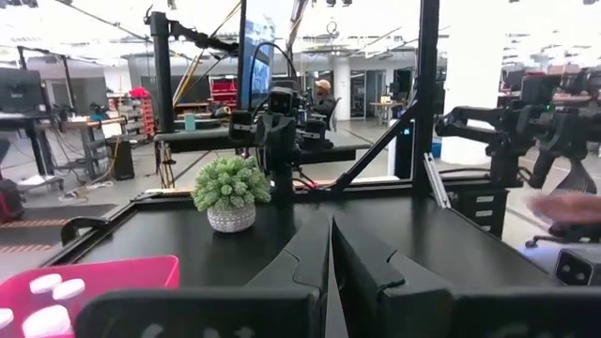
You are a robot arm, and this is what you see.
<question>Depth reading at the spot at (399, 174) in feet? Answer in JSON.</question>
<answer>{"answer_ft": 2.9}</answer>
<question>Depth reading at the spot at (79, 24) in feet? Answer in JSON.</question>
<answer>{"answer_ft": 12.9}</answer>
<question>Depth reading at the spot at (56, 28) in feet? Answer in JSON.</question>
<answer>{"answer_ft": 12.7}</answer>
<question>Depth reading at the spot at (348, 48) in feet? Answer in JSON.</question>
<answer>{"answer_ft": 13.8}</answer>
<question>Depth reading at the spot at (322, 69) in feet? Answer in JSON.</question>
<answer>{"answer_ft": 14.0}</answer>
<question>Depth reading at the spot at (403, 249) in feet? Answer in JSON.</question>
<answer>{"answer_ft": 1.6}</answer>
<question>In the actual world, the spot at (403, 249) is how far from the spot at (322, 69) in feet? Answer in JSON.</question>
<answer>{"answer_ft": 13.5}</answer>
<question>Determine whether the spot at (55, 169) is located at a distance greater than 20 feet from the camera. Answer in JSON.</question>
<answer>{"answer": false}</answer>
